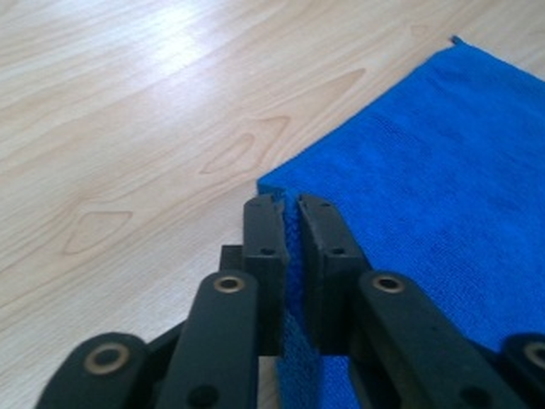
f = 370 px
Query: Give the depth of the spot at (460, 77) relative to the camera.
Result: 244 mm
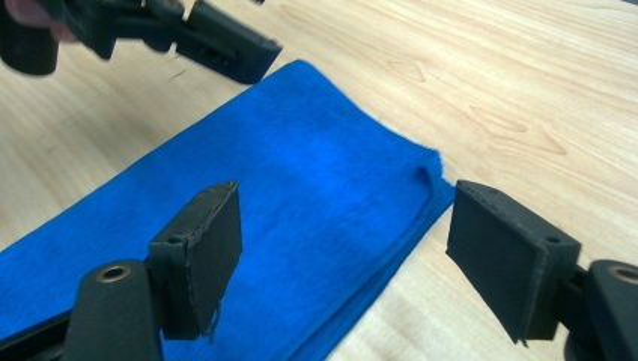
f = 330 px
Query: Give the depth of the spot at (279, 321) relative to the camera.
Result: 152 mm
